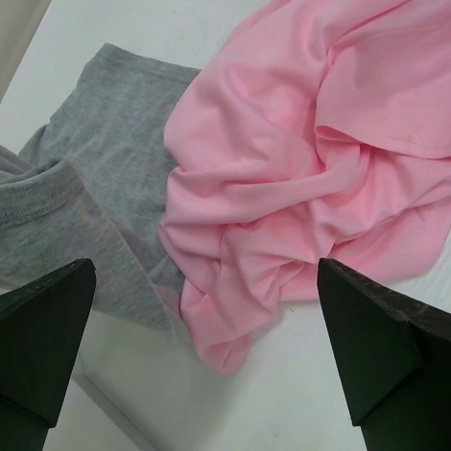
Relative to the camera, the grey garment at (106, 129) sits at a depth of 44.0 cm.
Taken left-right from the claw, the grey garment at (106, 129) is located 12.3 cm left.
